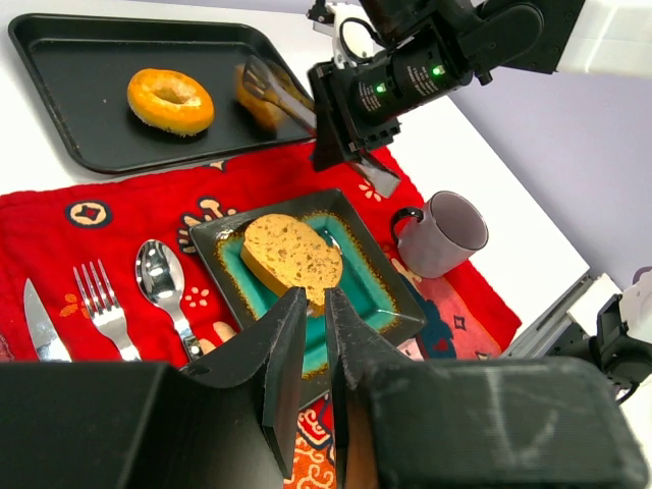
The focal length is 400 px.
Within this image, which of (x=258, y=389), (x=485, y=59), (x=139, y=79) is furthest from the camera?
(x=139, y=79)

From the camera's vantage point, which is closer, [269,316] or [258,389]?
[258,389]

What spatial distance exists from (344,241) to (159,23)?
1.295 ft

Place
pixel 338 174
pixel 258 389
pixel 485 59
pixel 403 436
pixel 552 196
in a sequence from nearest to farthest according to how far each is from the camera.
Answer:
pixel 403 436, pixel 258 389, pixel 485 59, pixel 338 174, pixel 552 196

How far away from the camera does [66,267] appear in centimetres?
33.7

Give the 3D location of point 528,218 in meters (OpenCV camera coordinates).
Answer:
(0.370, -0.059, 0.736)

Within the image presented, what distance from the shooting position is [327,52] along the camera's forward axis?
0.734m

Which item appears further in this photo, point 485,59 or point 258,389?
point 485,59

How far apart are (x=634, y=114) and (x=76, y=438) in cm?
84.2

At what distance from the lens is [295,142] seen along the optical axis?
1.814ft

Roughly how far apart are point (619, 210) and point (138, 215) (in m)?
0.775

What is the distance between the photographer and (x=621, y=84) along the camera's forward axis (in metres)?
0.649

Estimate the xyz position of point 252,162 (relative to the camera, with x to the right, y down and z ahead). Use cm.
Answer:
(-9.5, -10.8, 49.3)

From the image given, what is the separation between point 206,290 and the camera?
0.384m

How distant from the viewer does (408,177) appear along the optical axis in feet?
2.042

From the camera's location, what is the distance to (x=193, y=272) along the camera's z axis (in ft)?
1.280

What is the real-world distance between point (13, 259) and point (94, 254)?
0.058 meters

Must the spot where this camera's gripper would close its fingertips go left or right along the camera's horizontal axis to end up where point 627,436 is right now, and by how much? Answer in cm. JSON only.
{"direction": "right", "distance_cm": 2.8}

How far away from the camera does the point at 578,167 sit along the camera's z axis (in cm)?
73.1

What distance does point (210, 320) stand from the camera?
374 mm

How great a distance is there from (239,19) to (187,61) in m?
0.169

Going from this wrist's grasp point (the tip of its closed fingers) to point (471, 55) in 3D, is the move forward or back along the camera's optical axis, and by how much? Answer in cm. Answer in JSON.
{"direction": "forward", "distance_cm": 15.2}

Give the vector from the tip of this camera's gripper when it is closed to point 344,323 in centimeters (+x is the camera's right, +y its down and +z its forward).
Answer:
(1.0, 0.3, -4.6)

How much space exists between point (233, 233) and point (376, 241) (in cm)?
17.3

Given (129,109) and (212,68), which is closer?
(129,109)

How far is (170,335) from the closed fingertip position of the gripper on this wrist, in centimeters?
24.9

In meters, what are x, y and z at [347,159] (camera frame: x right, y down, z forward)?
(0.020, -0.095, 0.416)
